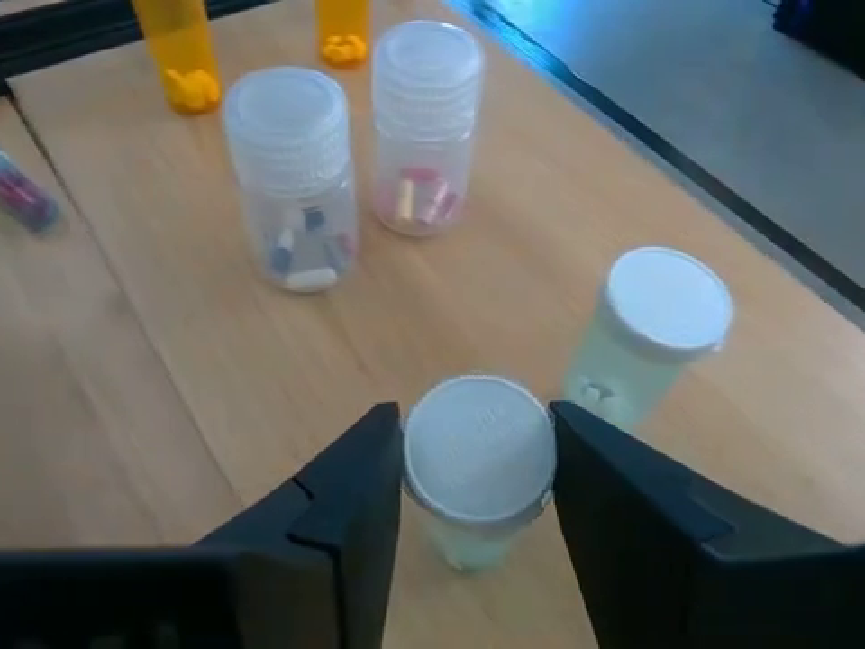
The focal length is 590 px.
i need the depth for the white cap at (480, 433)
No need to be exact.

Approximately 99 millimetres

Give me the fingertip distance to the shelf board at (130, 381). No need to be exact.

Approximately 280 millimetres

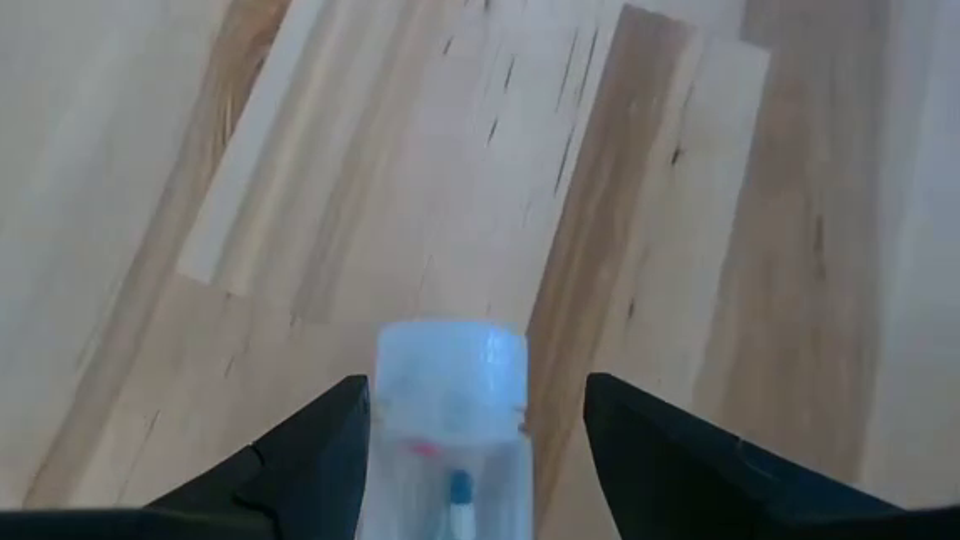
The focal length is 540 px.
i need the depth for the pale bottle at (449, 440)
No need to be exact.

Approximately 107 millimetres

